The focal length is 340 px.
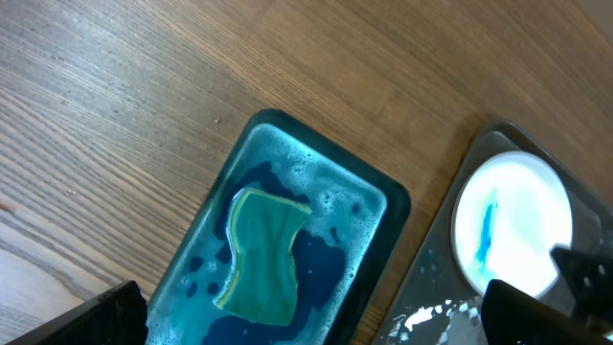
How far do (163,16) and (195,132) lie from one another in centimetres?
11.1

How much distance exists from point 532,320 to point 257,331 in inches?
12.07

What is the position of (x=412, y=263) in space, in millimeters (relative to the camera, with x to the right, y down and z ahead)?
(123, 106, 387)

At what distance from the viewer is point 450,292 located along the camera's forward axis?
401 mm

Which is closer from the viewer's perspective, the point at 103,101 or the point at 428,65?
the point at 103,101

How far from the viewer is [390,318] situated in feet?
1.24

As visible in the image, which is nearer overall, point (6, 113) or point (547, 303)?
point (6, 113)

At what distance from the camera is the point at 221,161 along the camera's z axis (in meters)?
0.33

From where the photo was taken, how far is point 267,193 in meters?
0.32

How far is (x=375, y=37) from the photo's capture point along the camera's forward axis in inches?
15.06

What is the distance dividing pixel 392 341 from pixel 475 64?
35.0 centimetres

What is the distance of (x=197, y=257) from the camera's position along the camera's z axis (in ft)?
1.05

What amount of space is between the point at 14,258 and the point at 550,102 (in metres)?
0.63

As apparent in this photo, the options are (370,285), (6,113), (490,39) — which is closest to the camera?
(6,113)

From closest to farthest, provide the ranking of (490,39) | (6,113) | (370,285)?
1. (6,113)
2. (370,285)
3. (490,39)

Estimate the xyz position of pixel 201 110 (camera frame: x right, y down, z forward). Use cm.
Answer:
(-10.0, -5.9, 32.8)

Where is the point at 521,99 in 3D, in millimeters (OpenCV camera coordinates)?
(284, -96, 441)

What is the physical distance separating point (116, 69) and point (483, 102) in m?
0.41

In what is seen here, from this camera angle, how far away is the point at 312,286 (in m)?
0.35

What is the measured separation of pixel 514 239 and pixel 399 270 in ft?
0.55

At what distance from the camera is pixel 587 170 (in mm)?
474

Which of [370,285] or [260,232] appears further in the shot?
[370,285]

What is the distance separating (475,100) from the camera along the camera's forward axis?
16.54 inches
